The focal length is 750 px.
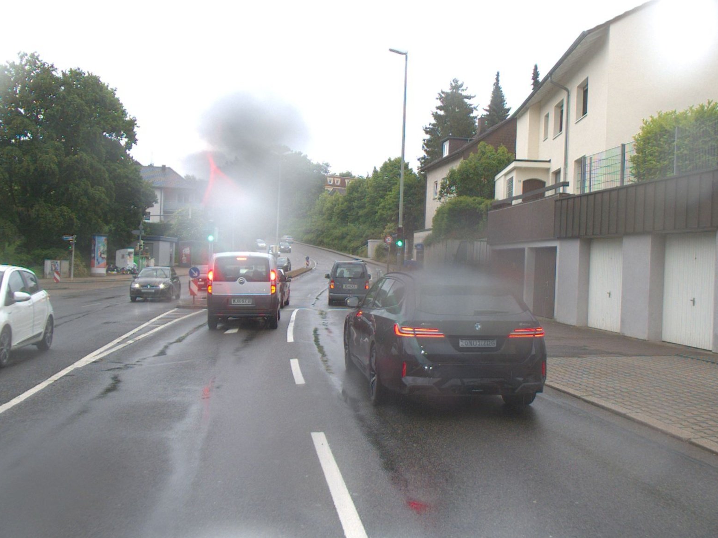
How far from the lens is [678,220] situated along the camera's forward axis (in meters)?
15.7

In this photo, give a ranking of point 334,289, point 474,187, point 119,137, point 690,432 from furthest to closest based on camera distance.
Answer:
point 119,137, point 474,187, point 334,289, point 690,432

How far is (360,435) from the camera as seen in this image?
7221 millimetres

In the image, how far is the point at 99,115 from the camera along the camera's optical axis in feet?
229

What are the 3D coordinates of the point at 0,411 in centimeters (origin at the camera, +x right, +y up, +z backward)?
(-373, -142, -783)

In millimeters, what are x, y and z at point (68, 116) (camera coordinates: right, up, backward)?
(-24681, 12387, -63726)

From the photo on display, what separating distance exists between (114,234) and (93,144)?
10.3 meters

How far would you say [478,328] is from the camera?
24.4 ft

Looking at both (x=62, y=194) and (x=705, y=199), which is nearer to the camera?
(x=705, y=199)

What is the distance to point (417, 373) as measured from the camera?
24.2 feet

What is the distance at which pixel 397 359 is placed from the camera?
7.48m

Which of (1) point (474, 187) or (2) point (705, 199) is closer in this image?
(2) point (705, 199)

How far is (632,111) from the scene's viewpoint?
81.0ft

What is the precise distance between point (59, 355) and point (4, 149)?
52.7m

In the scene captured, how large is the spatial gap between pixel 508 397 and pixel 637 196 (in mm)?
11228

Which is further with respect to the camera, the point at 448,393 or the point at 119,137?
the point at 119,137

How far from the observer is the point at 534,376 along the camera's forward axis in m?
7.60

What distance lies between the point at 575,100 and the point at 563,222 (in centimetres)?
934

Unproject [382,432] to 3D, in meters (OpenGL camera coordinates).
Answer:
(0.23, -1.51, -7.23)

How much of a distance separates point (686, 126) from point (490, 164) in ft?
73.7

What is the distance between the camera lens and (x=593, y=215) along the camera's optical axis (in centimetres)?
1957

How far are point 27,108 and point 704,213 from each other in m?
54.8

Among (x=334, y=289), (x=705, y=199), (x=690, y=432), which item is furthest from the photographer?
(x=334, y=289)
